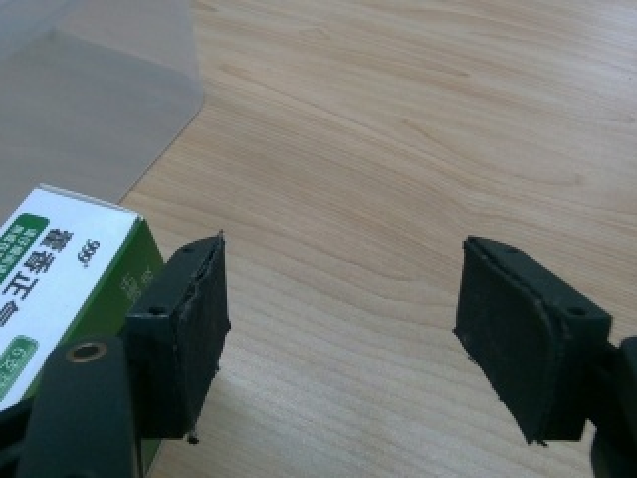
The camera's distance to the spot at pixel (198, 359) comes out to 7.4 cm.
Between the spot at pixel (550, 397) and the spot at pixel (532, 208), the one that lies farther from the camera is the spot at pixel (532, 208).
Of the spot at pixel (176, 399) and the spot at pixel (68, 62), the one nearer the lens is the spot at pixel (176, 399).
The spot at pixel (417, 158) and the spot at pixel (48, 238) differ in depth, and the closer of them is the spot at pixel (48, 238).
